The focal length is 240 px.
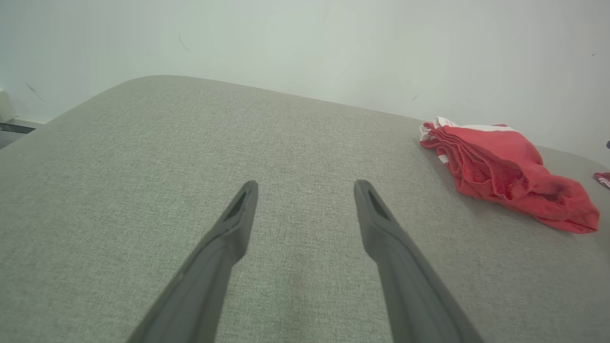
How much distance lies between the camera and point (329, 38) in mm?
559

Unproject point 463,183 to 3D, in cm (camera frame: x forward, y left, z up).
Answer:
(26.3, -17.6, -1.3)

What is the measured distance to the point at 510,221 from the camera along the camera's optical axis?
25.6 cm

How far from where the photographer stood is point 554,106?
2.026 ft

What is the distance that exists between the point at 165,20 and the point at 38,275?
1.938 ft

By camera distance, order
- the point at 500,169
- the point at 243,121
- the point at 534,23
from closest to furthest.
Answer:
the point at 500,169 < the point at 243,121 < the point at 534,23

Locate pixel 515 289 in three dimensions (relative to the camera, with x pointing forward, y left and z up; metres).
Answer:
(0.198, -0.185, -0.104)

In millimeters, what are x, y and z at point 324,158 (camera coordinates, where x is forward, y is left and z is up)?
(286, -23, 16)

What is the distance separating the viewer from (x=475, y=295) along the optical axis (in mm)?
189

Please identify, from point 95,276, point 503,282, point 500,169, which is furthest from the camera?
point 500,169

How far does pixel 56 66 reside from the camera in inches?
23.59

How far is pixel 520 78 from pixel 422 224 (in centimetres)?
62.1

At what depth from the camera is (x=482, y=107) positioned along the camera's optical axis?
2.074 ft

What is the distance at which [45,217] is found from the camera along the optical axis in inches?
7.10

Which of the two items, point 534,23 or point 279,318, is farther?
point 534,23

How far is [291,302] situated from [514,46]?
738 millimetres

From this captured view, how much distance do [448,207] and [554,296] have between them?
0.117 meters

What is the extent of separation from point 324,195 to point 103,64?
2.335 feet

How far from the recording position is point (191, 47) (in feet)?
1.886

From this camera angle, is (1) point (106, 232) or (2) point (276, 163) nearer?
(1) point (106, 232)

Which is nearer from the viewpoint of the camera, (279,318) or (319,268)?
(279,318)

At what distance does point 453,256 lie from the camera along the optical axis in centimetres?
21.2

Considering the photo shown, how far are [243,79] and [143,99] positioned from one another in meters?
0.305
